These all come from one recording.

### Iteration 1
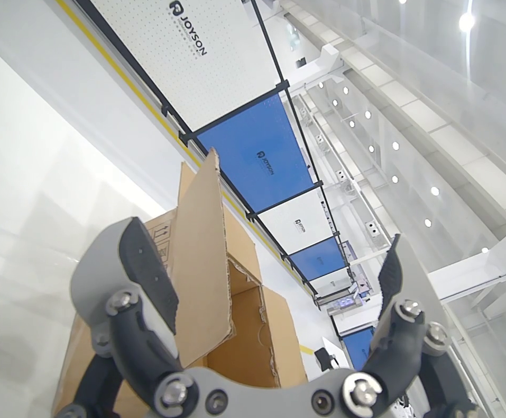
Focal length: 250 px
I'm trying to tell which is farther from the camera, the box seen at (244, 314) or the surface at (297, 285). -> I think the surface at (297, 285).
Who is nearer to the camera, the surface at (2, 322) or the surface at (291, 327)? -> The surface at (2, 322) is closest.
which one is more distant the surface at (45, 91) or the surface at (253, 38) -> The surface at (253, 38), I'd say.
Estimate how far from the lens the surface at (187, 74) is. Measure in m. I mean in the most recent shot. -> The surface at (187, 74) sits about 2.22 m away.
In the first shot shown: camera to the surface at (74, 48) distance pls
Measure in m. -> I'd say 1.61 m.

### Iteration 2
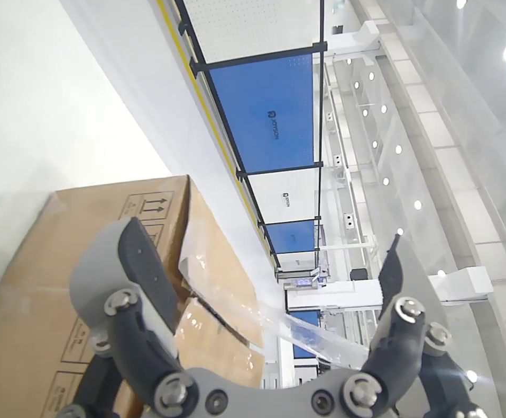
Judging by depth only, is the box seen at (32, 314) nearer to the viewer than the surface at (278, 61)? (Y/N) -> Y
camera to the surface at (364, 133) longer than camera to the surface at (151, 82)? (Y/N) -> Y
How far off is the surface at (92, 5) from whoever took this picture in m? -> Roughly 1.19 m from the viewpoint.
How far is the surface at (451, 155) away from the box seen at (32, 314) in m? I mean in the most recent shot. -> approx 9.36 m
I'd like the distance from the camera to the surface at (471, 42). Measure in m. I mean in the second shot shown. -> 6.17 m from the camera.
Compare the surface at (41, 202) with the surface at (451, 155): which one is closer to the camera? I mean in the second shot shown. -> It looks like the surface at (41, 202) is nearer.
